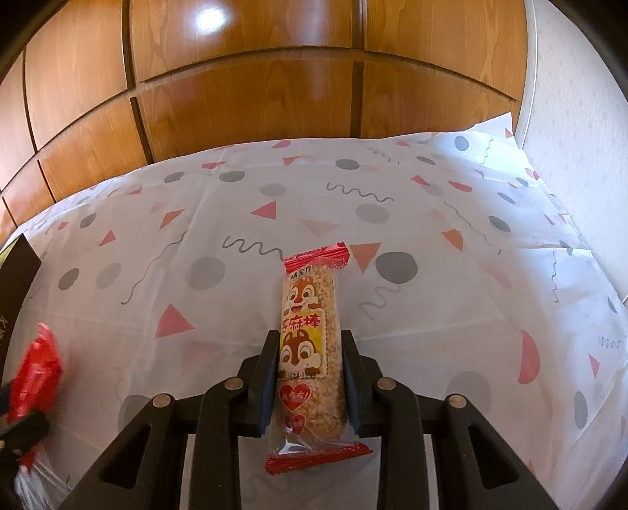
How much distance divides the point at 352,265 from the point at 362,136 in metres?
0.317

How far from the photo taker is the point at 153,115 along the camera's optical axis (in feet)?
0.959

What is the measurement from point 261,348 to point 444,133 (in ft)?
1.501

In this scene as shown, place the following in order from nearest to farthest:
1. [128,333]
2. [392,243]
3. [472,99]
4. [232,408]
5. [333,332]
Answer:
1. [232,408]
2. [333,332]
3. [128,333]
4. [392,243]
5. [472,99]

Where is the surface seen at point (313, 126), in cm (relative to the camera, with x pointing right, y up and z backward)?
(0.8, 24.7, -35.2)

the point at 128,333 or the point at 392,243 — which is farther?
the point at 392,243

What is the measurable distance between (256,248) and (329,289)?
3.12 inches

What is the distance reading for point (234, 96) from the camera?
0.299 metres

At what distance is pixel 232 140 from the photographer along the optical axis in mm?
358

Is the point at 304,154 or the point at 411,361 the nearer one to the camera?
the point at 411,361

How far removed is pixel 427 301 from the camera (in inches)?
5.49

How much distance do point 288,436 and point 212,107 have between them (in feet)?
1.429

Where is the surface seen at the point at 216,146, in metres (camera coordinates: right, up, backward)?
(-0.163, 0.224, -0.361)

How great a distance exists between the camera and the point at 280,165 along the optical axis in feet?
0.899

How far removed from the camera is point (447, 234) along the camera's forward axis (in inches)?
7.34

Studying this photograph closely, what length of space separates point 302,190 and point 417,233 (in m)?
0.117

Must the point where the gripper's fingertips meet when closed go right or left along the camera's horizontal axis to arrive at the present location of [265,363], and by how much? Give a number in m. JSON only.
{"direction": "left", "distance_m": 0.018}

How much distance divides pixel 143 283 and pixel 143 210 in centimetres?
12.5

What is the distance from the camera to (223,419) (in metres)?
0.059

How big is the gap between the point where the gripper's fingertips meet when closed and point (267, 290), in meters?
0.042

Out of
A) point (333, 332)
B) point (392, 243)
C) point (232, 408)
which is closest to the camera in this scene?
point (232, 408)

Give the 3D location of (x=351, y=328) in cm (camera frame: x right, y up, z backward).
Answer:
(2.3, -3.0, -13.0)

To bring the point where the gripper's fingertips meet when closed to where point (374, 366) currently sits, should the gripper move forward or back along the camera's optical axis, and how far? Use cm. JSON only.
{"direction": "back", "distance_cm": 3.9}

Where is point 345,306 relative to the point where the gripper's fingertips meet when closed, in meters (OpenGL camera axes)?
(0.020, 0.017, -0.010)

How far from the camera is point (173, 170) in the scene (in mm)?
292

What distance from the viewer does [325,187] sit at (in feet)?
0.772
